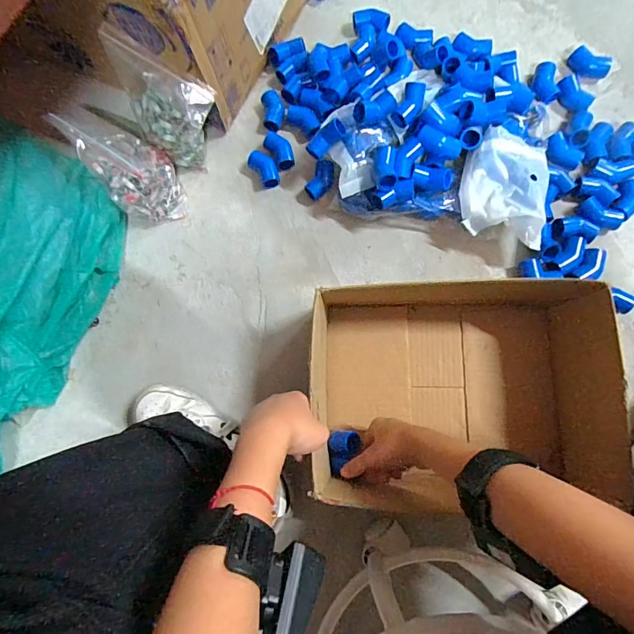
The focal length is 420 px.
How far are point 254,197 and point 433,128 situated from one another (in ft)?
0.830

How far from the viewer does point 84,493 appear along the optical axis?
0.332 metres

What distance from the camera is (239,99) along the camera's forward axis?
599 millimetres

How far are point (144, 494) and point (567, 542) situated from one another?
0.316 metres

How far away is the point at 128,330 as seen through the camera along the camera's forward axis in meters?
0.582

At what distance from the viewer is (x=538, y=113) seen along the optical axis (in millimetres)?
538

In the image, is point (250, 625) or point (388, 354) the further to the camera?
point (388, 354)

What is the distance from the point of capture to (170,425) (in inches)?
15.91

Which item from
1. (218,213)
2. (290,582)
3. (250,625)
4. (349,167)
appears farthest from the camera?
(218,213)

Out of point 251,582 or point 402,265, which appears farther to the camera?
point 402,265

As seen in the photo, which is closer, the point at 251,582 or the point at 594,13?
the point at 251,582

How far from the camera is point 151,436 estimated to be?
39.0 cm

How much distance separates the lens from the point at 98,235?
559 mm

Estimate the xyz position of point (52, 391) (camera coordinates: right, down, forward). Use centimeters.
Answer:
(-35.0, 9.9, 55.7)

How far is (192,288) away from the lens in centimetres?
58.7

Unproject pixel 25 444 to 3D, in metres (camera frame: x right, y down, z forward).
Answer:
(-0.390, 0.171, 0.562)

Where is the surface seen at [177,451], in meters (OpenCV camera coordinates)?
(-0.130, 0.125, 0.392)

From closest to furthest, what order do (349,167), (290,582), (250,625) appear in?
(250,625), (290,582), (349,167)

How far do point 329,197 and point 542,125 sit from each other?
0.948 ft

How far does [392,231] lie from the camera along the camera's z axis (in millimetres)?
577

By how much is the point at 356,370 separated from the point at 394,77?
1.357 ft

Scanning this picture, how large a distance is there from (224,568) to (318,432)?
0.153 m

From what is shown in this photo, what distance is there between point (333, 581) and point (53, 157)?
64.0cm
